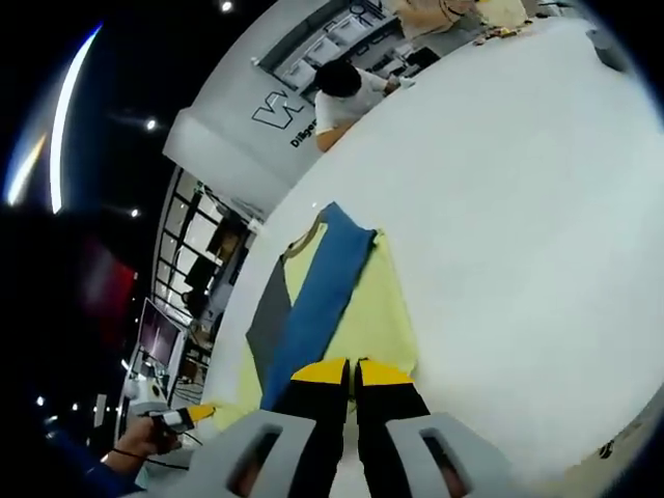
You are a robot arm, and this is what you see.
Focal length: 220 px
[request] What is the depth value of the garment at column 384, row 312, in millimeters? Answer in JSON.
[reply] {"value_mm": 192}
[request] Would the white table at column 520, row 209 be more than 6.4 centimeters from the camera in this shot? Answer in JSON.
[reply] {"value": true}
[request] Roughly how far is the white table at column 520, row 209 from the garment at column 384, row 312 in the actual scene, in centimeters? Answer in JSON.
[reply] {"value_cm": 15.1}
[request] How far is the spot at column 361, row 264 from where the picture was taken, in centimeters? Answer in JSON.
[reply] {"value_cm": 25.6}
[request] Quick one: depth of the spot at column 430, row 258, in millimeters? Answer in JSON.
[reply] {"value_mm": 186}
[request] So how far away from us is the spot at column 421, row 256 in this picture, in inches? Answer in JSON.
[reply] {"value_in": 7.7}
